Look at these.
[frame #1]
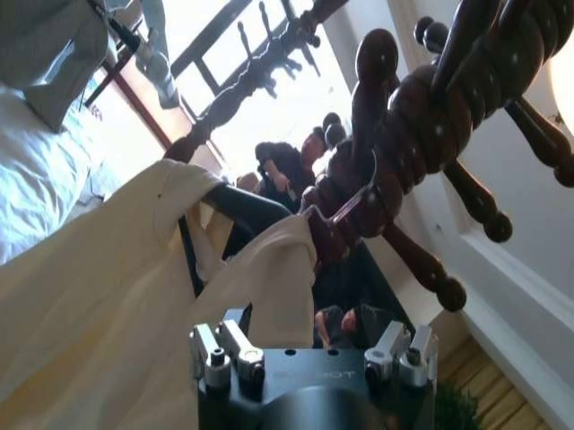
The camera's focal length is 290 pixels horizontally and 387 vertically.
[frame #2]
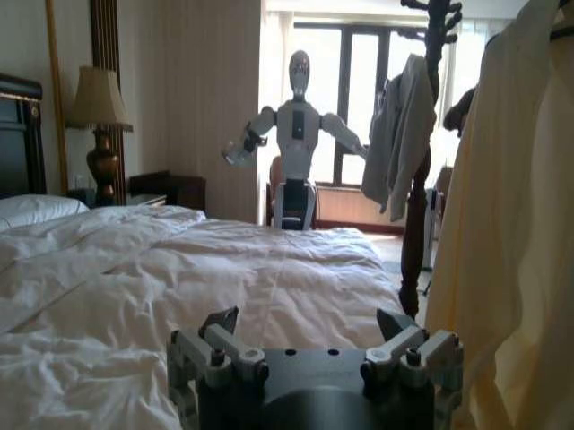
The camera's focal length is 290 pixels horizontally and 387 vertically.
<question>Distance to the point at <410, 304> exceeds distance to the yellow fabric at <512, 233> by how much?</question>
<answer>~854 mm</answer>
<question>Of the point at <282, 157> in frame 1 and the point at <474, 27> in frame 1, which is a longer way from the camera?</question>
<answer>the point at <282, 157> in frame 1</answer>
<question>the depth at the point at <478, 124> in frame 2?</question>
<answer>~536 mm</answer>
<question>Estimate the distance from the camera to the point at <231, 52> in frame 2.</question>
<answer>~3465 mm</answer>
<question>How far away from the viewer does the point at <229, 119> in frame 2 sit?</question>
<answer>~3532 mm</answer>
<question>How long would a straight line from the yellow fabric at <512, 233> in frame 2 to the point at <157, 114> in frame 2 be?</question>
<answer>~3567 mm</answer>
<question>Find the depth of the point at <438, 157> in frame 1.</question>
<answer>~304 mm</answer>
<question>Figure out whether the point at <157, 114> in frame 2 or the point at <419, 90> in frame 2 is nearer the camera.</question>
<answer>the point at <419, 90> in frame 2</answer>
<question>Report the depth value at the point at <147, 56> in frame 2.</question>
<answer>~3121 mm</answer>
